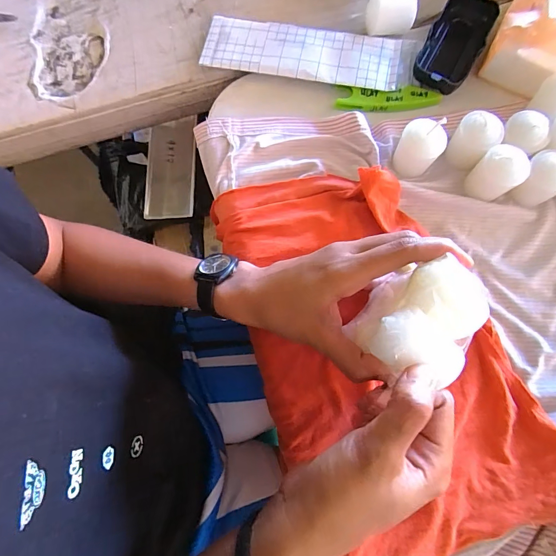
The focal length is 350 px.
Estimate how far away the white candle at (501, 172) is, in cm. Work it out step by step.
Edge pixels: (474, 198), (522, 150)
Physical size ≈ 6.0 cm
Size in the image = √((522 − 474)² + (198 − 150)²) = 68 px
Distance = focal length × physical size ÷ size in the image = 350 × 6.0 ÷ 68 = 30.9 cm
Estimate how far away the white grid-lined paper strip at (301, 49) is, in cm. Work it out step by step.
Edge pixels: (205, 40), (402, 66)
Physical size ≈ 20.7 cm
Size in the image = √((402 − 205)² + (66 − 40)²) = 199 px
Distance = focal length × physical size ÷ size in the image = 350 × 20.7 ÷ 199 = 36.4 cm
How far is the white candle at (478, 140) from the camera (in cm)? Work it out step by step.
Edge pixels: (447, 161), (497, 116)
Physical size ≈ 6.2 cm
Size in the image = √((497 − 447)² + (161 − 116)²) = 67 px
Distance = focal length × physical size ÷ size in the image = 350 × 6.2 ÷ 67 = 32.4 cm
